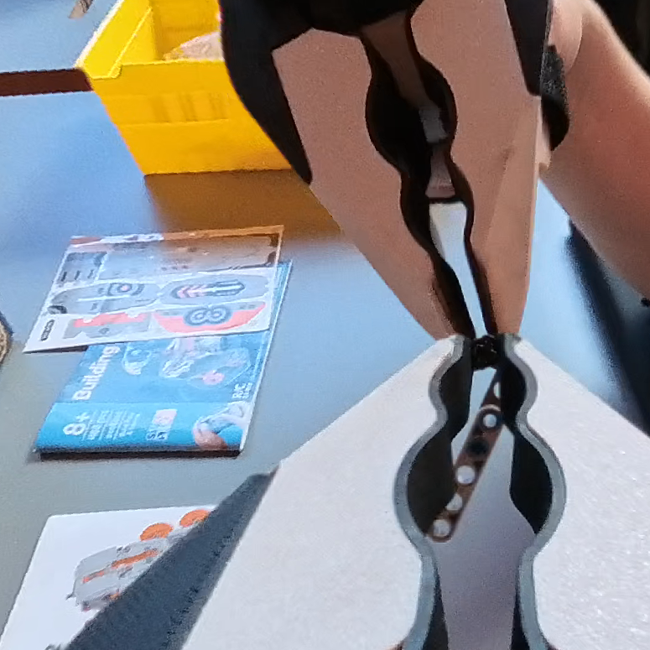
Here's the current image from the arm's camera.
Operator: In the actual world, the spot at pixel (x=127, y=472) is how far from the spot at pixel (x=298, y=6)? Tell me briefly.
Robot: Straight line: 0.314 meters.
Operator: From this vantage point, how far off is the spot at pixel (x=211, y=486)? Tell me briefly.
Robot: Somewhere near 0.419 meters.
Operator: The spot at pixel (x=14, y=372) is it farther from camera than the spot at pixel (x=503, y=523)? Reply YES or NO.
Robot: YES.
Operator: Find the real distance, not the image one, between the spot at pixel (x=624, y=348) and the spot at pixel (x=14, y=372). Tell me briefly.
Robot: Looks like 0.412 meters.
